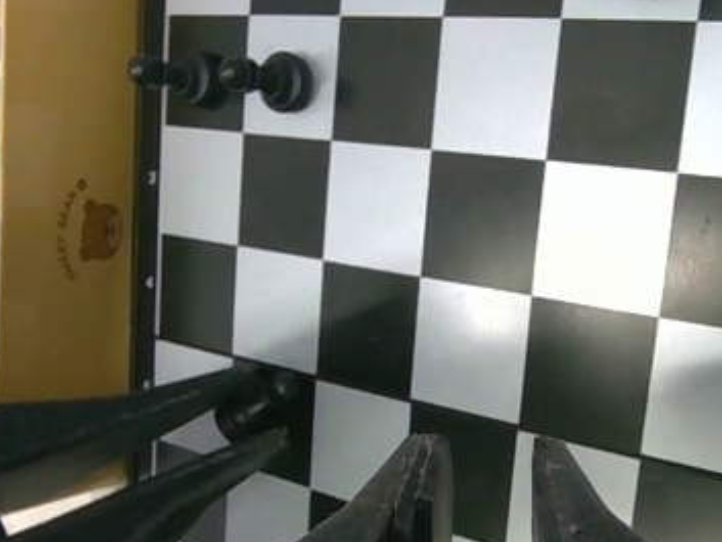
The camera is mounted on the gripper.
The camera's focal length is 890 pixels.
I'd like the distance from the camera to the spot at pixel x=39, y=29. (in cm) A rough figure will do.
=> I'd estimate 27 centimetres.
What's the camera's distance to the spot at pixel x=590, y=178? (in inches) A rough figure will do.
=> About 8 inches from the camera.
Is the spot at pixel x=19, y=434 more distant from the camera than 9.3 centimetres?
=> Yes.
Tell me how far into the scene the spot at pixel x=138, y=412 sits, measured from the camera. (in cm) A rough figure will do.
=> Roughly 23 centimetres from the viewpoint.
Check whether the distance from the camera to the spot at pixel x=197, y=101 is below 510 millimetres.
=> Yes.
